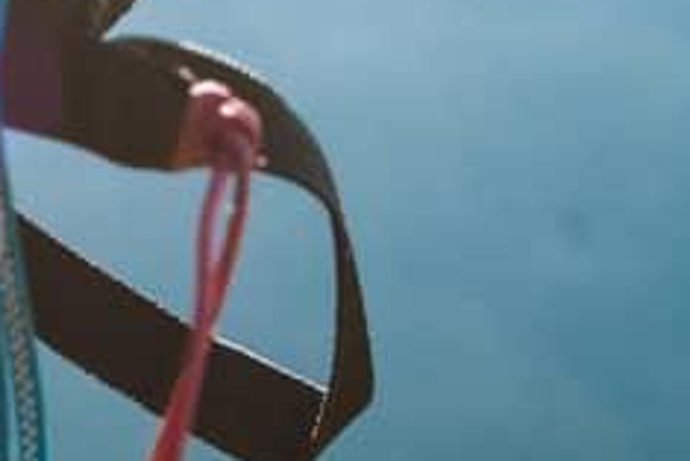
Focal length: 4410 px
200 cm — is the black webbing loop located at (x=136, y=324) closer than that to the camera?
Yes

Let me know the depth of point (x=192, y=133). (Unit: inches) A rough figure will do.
36 in

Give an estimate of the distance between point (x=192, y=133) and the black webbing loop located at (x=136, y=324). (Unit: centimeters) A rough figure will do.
8 cm

